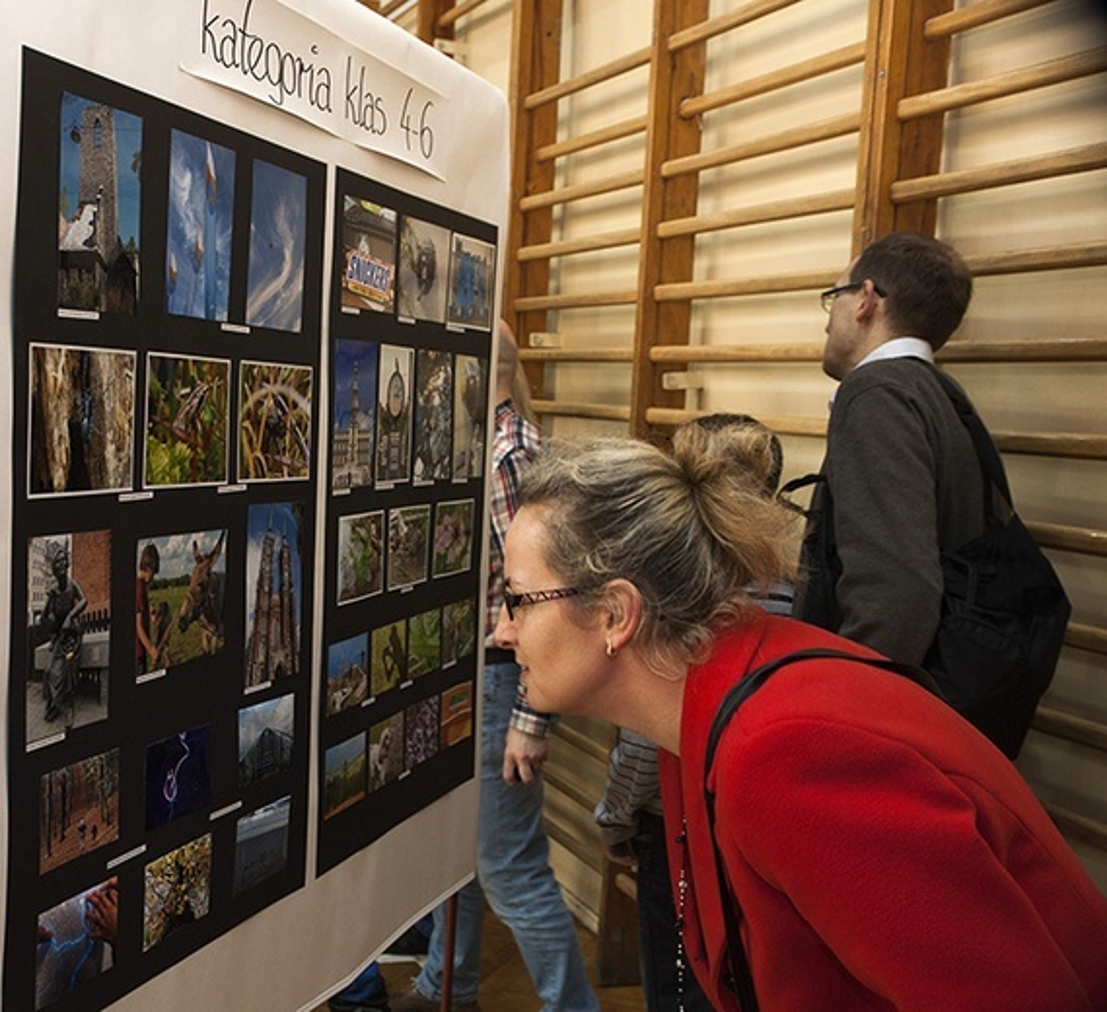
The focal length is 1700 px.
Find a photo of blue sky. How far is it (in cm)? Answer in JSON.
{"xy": [199, 228], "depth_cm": 159.3}
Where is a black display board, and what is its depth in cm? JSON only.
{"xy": [399, 508], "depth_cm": 198.3}
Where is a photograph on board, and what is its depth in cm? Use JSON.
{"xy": [98, 209], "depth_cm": 148.7}
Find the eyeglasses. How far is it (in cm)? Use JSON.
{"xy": [534, 598], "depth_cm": 167.3}
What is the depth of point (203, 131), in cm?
159.1
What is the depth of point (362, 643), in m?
1.925
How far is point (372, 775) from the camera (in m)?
1.975
